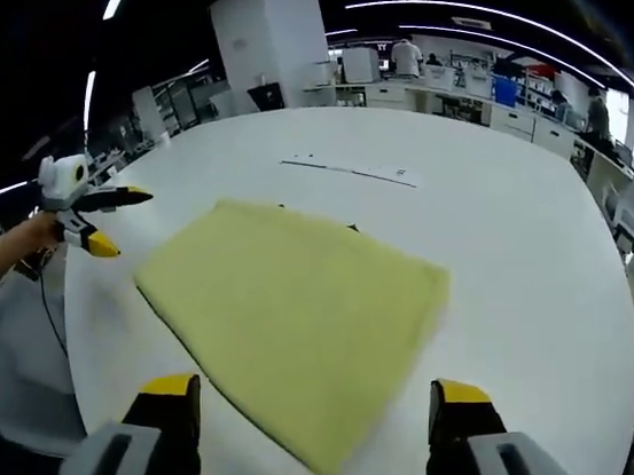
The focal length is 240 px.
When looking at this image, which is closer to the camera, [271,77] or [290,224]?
[290,224]

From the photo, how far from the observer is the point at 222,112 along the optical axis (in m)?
1.601

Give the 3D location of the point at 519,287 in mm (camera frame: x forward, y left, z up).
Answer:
(187, -217, -45)

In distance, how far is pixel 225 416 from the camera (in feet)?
0.466

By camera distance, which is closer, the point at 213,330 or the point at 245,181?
the point at 213,330

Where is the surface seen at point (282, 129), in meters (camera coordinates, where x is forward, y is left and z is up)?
(0.772, 0.115, 0.375)

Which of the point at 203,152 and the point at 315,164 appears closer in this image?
the point at 315,164

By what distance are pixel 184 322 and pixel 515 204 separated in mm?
496

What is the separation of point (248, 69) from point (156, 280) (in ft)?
10.176

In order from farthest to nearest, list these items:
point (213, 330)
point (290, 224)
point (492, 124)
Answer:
point (492, 124) → point (290, 224) → point (213, 330)

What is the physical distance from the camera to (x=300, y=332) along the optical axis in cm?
19.6

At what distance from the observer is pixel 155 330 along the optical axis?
8.48 inches

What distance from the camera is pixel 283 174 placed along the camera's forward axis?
0.457 metres

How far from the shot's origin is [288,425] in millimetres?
135

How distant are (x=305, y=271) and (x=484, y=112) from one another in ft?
15.207

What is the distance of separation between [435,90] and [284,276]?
217.6cm

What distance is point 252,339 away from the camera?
0.197m

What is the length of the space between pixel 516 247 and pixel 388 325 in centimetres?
20.8

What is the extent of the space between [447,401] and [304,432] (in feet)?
0.368

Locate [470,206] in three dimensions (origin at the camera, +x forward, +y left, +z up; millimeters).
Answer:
(301, -223, 52)

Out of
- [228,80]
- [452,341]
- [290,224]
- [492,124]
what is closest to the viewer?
[452,341]

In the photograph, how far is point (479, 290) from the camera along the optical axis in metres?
0.197

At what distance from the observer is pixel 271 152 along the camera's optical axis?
1.912 feet
